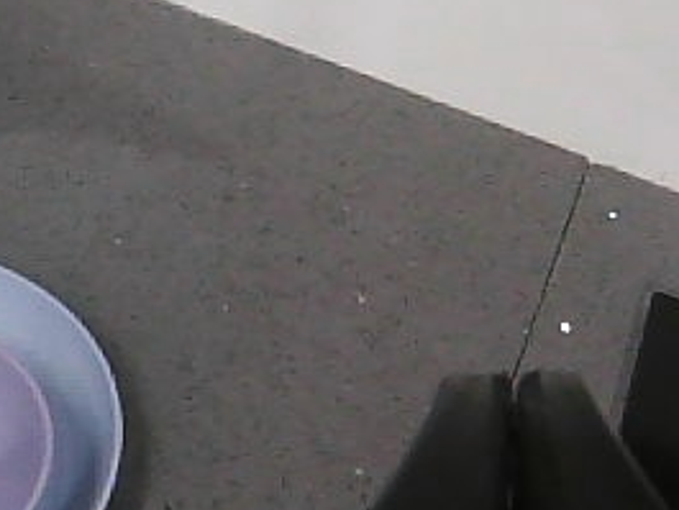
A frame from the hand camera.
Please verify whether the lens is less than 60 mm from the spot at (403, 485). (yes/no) No
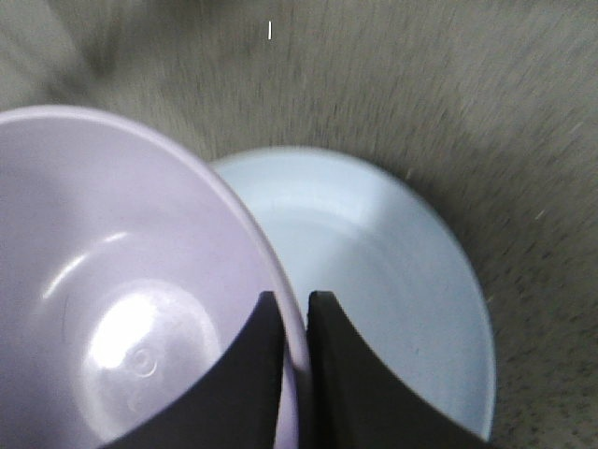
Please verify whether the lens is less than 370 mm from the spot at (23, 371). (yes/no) Yes
